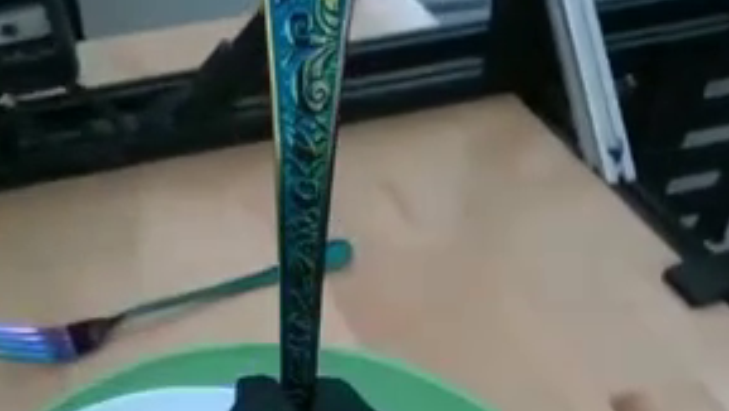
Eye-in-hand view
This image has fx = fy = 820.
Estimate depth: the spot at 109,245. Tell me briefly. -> 0.46 m or so.
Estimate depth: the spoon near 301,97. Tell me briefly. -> 0.09 m or so.
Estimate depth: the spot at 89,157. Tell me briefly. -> 0.51 m or so.
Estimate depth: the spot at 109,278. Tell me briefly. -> 0.43 m or so.
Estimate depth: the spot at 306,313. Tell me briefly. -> 0.10 m or so.
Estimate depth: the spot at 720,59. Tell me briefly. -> 0.67 m or so.
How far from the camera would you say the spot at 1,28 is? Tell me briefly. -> Maybe 0.28 m.
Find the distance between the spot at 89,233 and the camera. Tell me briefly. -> Depth: 0.46 m.
